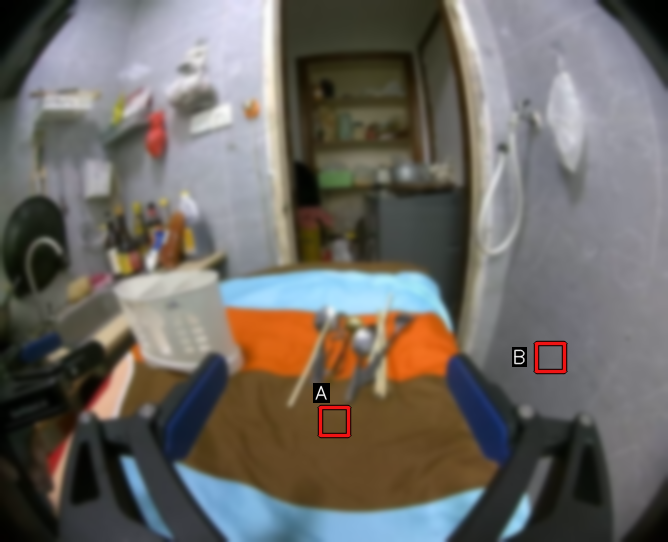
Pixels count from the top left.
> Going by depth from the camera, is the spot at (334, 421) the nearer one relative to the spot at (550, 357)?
yes
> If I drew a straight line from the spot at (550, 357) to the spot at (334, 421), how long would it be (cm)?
roughly 72.9cm
